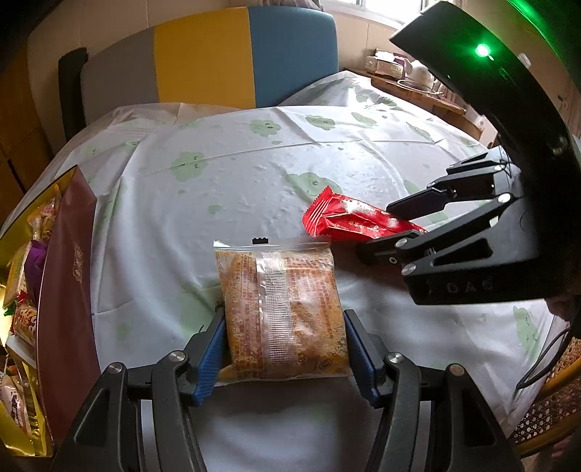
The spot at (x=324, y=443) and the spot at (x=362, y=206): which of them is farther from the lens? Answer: the spot at (x=362, y=206)
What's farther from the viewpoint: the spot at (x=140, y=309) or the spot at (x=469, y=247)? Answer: the spot at (x=140, y=309)
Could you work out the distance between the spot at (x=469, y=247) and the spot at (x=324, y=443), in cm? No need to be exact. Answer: 11 centimetres
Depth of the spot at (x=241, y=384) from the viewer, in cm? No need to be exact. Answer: 10 centimetres
